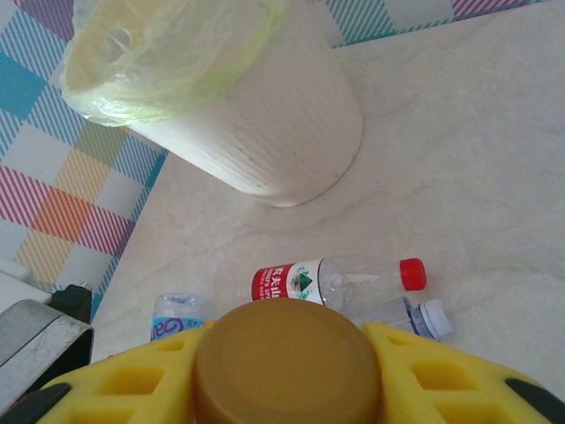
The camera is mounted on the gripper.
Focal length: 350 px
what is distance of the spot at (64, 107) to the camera 0.669 metres
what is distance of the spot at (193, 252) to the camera 0.600 metres
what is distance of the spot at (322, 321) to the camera 0.081 metres
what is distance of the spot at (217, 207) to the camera 0.611 metres
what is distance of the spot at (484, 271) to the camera 0.342 metres
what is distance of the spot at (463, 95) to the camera 0.429 metres
